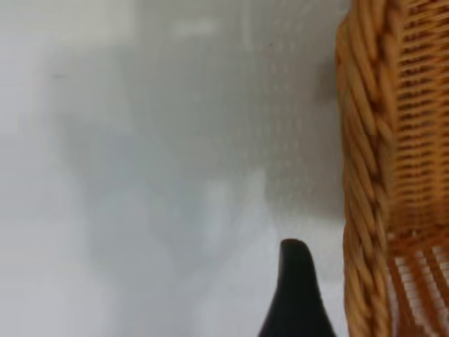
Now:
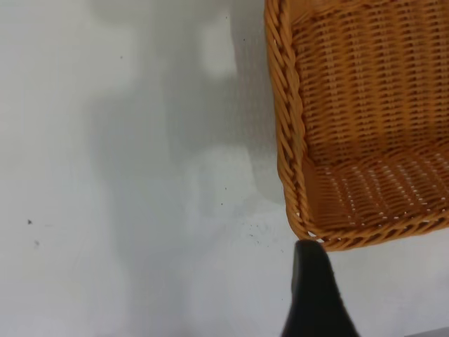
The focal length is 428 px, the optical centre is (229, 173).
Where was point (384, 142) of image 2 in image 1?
out of view
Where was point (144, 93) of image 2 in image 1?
[117, 125]
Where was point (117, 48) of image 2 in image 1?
[69, 55]
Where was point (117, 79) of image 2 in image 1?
[72, 105]
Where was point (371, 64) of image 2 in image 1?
out of view
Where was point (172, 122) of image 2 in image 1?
[161, 168]
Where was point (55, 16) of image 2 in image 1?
out of view
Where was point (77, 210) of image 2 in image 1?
[20, 295]
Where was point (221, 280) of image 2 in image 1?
out of view
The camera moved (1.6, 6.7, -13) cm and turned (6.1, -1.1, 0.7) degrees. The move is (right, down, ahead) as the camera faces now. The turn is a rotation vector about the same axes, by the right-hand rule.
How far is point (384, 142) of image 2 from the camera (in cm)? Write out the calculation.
Match in image 1: out of view, so can't triangulate
Estimated depth ≈ 38.5 cm
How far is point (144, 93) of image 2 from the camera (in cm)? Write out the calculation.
Match in image 1: (117, 125)
Lens distortion: small
Corrected for the turn = (117, 125) rotated by (-6.1, 1.1, -0.7) degrees = (126, 172)
Parallax in y = 172 − 93 = 79 px
Pixels from centre = 172 − 173 = -1 px
Depth = (focal length × move down − pixels from centre × move ahead) / parallax = (428 × 6.7 − (-1) × (-13)) / 79 = (2867.6 − 13) / 79 = 2854.6 / 79 = 36.1 cm
